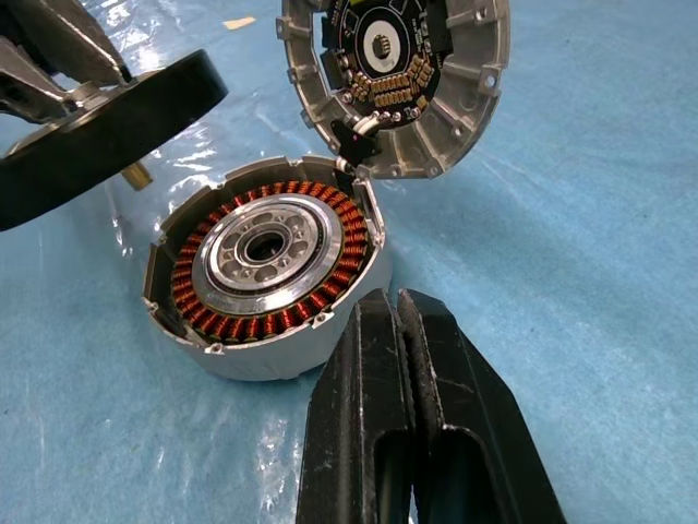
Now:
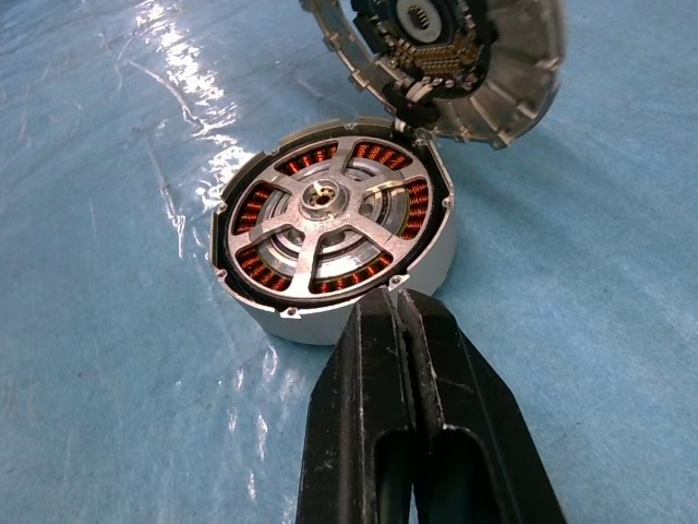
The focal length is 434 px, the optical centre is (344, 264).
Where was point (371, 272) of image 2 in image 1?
[300, 309]
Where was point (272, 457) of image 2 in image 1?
[195, 501]
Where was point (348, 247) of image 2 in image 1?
[280, 283]
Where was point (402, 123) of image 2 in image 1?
[343, 162]
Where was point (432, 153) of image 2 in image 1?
[368, 192]
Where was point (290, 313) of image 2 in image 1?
[215, 349]
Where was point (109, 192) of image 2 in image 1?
[60, 221]
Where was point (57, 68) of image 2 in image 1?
hidden
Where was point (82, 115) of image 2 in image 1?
hidden
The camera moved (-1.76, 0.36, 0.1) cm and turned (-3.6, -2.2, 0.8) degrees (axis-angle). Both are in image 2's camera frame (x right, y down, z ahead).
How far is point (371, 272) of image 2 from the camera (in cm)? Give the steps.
Same point in image 1: (300, 309)
Lens distortion: small
Without the rotation = (300, 309) rotated by (3.6, 2.2, -0.8) degrees = (317, 282)
Shift in x = 317 - 371 = -54 px
Pixels from centre = 317 - 344 = -27 px
Depth = (focal length * move right - pixels from centre * move ahead) / shift = (434 * (-1.76) - (-27) * 0.1) / (-54) = (-763.84 - (-2.7)) / (-54) = -761.14 / (-54) = 14.1 cm
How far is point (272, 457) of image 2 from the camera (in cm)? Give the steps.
Same point in image 1: (195, 501)
Lens distortion: small
Without the rotation = (195, 501) rotated by (3.6, 2.2, -0.8) degrees = (221, 466)
Shift in x = 221 - 272 = -51 px
Pixels from centre = 221 - 344 = -123 px
Depth = (focal length * move right - pixels from centre * move ahead) / shift = (434 * (-1.76) - (-123) * 0.1) / (-51) = (-763.84 - (-12.3)) / (-51) = -751.54 / (-51) = 14.7 cm
